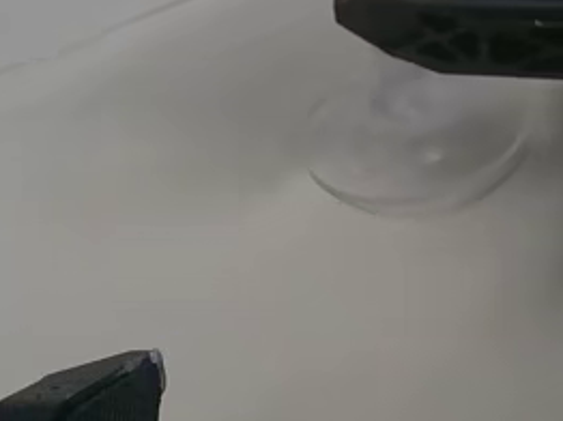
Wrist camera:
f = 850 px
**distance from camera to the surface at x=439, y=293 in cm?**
20.6

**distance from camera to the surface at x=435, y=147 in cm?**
25.5

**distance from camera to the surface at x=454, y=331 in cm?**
19.5

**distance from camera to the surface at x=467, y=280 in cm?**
21.0

